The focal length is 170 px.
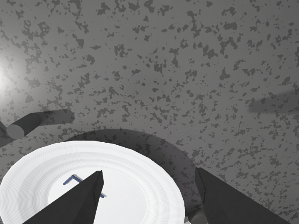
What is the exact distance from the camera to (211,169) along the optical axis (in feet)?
0.753

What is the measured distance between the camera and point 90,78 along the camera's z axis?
0.181 meters

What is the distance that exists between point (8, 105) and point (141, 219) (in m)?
0.236

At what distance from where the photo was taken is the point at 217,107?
197 mm

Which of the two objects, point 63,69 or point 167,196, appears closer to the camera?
point 63,69

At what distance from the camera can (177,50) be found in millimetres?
173

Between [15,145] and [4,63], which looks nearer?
[4,63]

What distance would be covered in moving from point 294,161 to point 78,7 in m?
0.317

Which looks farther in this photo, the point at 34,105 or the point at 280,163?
the point at 280,163

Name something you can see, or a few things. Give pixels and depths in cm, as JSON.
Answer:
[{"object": "plate", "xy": [122, 189], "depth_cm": 23.4}, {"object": "hex key", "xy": [77, 180], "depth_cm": 22.3}, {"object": "cap", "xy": [24, 126], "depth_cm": 17.1}, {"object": "plug", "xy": [196, 217], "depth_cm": 24.4}]

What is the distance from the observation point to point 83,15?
0.160 metres

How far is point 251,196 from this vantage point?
9.80 inches

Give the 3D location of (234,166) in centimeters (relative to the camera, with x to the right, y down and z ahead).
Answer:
(11.5, 7.3, 22.8)

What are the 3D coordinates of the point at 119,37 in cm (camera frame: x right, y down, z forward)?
(-3.0, -7.4, 16.7)

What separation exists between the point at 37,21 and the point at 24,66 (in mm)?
48

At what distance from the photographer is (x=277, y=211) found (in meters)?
0.262

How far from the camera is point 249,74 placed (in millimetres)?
183

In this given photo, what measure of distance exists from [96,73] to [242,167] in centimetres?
22.2
